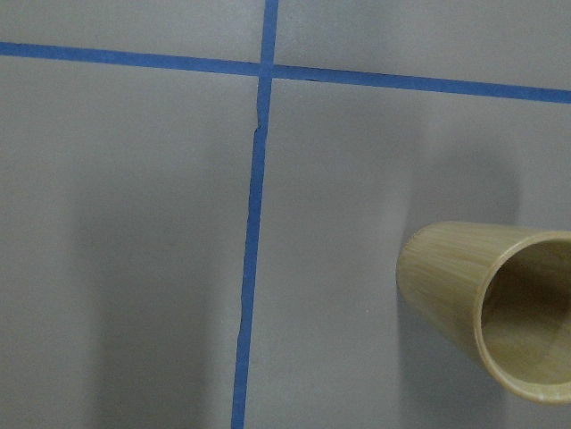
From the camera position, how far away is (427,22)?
1.048 feet

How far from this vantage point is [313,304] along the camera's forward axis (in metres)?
0.325

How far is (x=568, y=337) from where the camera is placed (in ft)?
0.761

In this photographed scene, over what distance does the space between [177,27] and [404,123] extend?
0.190 meters

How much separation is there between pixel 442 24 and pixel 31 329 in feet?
1.305

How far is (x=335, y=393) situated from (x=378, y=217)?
0.144 meters

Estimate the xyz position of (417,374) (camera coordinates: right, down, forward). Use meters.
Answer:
(0.106, 0.129, 0.329)

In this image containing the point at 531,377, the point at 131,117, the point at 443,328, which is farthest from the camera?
the point at 131,117

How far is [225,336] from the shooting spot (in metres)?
0.324

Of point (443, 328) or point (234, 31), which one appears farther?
point (234, 31)

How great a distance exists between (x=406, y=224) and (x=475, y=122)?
97mm

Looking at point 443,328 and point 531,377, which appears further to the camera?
point 443,328

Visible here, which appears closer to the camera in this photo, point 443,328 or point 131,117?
point 443,328

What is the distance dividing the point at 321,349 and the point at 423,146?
179 mm

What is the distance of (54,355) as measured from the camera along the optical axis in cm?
32.0

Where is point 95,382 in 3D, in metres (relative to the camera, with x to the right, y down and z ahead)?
(-0.149, 0.133, 0.322)

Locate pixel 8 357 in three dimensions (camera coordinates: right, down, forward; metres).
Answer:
(-0.216, 0.112, 0.319)

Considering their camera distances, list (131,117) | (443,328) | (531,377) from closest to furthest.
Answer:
1. (531,377)
2. (443,328)
3. (131,117)

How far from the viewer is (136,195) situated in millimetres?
317

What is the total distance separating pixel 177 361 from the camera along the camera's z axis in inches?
12.72

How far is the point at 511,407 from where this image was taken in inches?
13.10

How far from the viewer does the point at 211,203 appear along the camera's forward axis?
32.0 cm

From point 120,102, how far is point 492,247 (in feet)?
0.898
